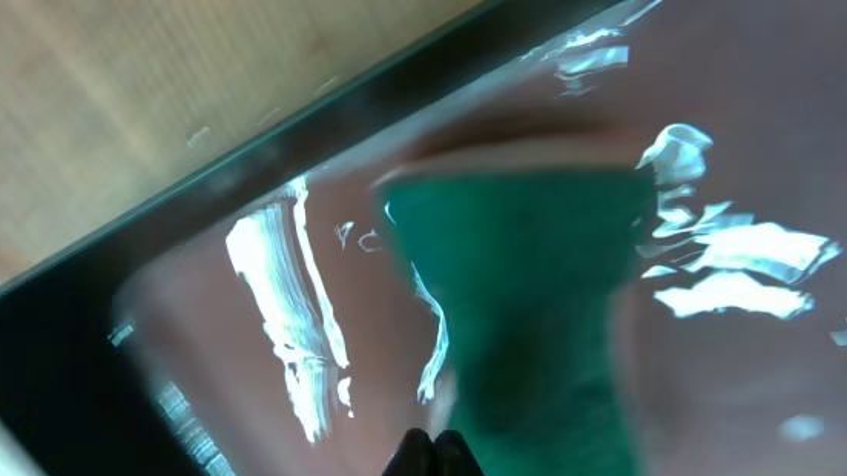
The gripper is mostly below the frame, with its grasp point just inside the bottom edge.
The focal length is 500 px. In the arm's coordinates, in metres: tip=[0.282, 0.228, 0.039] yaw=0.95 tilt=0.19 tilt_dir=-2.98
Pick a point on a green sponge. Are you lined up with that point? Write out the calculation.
Green sponge: at (547, 353)
Going straight down, the gripper lands at: (450, 362)
Gap right in the picture: about 0.025 m
Gap up in the picture: about 0.004 m
Picture right, in the arm's axes = (cos(yaw), sin(yaw)) = (cos(0.95), sin(0.95)) = (0.582, 0.813)
Picture up, in the arm's axes = (-sin(yaw), cos(yaw)) = (-0.813, 0.582)
Move = gap right * picture right + gap up * picture up = 0.025 * (0.582, 0.813) + 0.004 * (-0.813, 0.582) = (0.011, 0.023) m
New position = tip + move = (0.282, 0.228) + (0.011, 0.023) = (0.293, 0.251) m
Distance to move = sqrt(0.011^2 + 0.023^2) = 0.025 m
Lined up (within 0.02 m)? 0.025 >= 0.02, so no
